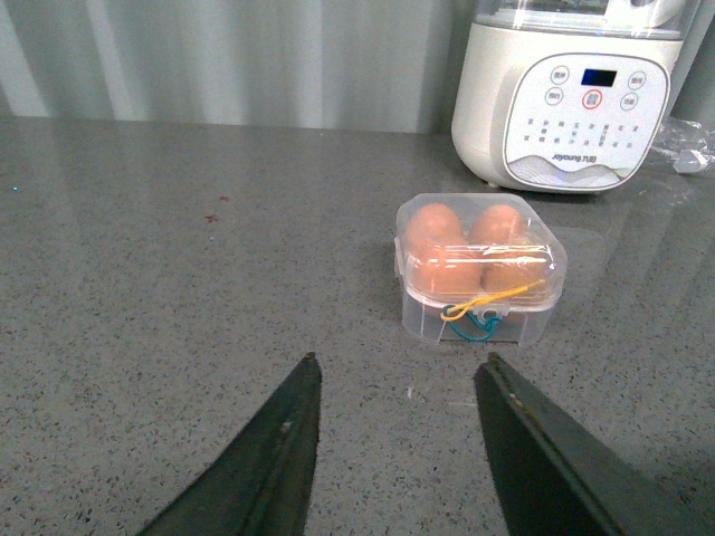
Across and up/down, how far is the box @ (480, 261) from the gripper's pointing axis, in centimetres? Right 6.5 centimetres / down 5.6 centimetres.
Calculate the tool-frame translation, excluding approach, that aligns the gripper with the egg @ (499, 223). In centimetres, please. Right 8.8 centimetres / down 5.2 centimetres.
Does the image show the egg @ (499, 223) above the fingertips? Yes.
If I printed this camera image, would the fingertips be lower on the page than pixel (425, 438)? No.
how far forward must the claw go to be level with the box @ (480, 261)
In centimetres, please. 15.5 centimetres.
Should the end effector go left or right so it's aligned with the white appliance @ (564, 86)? Right.
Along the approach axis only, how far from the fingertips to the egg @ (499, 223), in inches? 7.9 inches.
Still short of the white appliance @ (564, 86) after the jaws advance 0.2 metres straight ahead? Yes.
